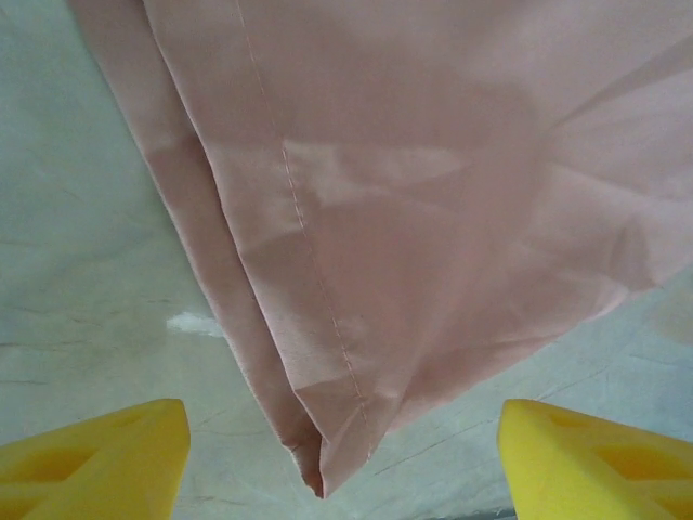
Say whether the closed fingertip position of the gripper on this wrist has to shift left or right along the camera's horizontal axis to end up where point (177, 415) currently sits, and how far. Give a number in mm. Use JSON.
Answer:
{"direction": "left", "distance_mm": 35}

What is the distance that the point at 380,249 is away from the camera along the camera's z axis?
12.8 centimetres

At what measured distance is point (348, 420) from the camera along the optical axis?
0.128 meters

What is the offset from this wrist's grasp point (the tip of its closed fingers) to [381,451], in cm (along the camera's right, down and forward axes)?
(1.5, 3.6, 6.7)

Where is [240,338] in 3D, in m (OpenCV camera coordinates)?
(-0.027, 0.021, 0.117)

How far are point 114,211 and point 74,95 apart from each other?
0.079 feet

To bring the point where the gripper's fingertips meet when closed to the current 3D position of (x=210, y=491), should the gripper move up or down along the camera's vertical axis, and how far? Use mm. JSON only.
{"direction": "down", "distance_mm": 35}

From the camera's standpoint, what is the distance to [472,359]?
163 millimetres

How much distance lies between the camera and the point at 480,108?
127 mm

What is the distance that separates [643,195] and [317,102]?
0.154 m

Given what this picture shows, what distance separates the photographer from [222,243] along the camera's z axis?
106 mm

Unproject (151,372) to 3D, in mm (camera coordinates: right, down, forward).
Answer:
(-49, 28, 109)

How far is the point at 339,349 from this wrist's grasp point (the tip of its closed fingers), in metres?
0.040

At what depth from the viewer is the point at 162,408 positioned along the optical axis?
84 millimetres

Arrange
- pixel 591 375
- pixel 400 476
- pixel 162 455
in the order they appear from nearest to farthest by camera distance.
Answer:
pixel 162 455
pixel 400 476
pixel 591 375

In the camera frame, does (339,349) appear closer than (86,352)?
No

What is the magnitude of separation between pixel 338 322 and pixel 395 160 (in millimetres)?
50

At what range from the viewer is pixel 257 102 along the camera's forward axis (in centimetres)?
9.9

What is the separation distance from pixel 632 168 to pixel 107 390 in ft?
0.660

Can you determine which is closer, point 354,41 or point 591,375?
point 354,41

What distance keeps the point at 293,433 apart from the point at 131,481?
0.070m

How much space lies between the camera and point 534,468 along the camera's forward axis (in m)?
0.078

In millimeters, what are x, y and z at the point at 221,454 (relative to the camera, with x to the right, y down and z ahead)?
(-36, 58, 127)

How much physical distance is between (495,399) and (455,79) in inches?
5.12

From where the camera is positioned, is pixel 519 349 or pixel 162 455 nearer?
pixel 162 455

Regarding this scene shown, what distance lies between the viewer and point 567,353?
0.195 metres

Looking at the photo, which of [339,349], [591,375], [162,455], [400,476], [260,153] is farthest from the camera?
[591,375]
